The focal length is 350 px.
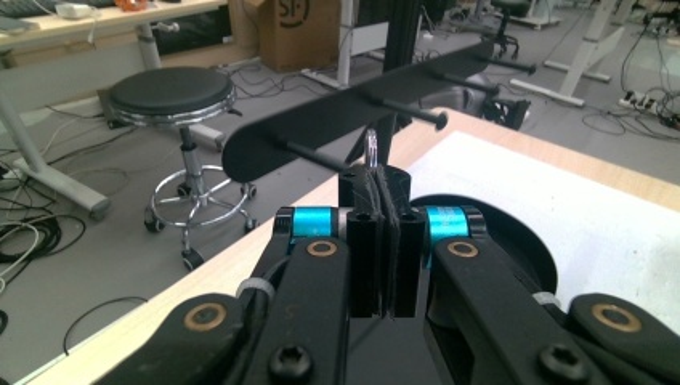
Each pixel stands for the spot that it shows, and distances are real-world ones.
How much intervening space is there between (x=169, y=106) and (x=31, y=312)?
69.4 cm

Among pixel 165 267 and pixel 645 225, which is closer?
pixel 645 225

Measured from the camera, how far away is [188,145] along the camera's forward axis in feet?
3.472

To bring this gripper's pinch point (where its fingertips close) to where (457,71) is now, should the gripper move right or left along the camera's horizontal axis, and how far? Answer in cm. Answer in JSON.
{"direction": "right", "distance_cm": 7.1}

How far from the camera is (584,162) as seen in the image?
20.84 inches

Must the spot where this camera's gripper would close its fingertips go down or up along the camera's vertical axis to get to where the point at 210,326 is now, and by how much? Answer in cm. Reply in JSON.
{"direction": "down", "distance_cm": 2.0}

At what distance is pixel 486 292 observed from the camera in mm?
61

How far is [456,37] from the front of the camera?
3356 mm

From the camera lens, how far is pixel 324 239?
7.9 centimetres

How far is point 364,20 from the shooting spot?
7.158ft

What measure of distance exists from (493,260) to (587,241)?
1.273 feet

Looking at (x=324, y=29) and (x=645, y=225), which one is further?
(x=324, y=29)

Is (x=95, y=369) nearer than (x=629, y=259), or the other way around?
(x=95, y=369)

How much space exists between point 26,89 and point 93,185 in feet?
1.297

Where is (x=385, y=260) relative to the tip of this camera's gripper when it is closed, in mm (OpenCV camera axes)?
(2, 15, -24)

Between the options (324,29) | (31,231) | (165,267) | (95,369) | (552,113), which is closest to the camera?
(95,369)

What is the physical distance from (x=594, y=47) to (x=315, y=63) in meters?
1.771

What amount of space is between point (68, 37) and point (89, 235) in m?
0.617

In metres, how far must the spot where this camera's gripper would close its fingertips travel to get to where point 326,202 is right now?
0.309

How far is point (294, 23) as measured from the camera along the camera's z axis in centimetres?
222.9

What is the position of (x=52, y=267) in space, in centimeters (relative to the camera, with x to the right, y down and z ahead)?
(-88.3, 22.8, 105.8)

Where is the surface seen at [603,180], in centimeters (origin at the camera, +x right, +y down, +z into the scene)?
(37.8, -1.7, 49.5)

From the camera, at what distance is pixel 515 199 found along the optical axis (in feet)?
1.399

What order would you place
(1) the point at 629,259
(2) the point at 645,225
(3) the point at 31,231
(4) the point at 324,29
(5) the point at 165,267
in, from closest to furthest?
(1) the point at 629,259 < (2) the point at 645,225 < (5) the point at 165,267 < (3) the point at 31,231 < (4) the point at 324,29

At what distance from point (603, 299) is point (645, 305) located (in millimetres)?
352

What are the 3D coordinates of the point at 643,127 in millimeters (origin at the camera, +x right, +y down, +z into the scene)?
(1830, -392, 2081)

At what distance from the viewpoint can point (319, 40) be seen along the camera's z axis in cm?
239.4
